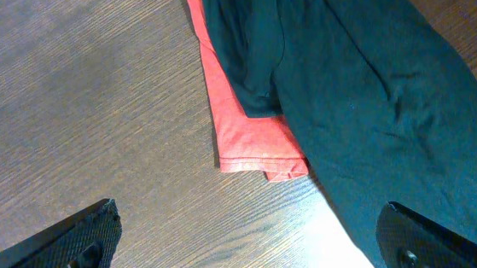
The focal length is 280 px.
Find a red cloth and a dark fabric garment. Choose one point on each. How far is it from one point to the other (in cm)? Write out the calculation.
Red cloth: at (257, 145), depth ≈ 29.9 cm
Dark fabric garment: at (329, 46), depth ≈ 29.0 cm
Gap in the image plane ≈ 12.9 cm
Depth gap = 29.9 - 29.0 = 0.9 cm
Total distance = √(gap in the image plane² + depth gap²) = √(12.9² + 0.9²) = 12.9 cm
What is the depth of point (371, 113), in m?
0.289
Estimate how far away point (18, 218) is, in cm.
29.0
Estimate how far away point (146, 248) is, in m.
0.294
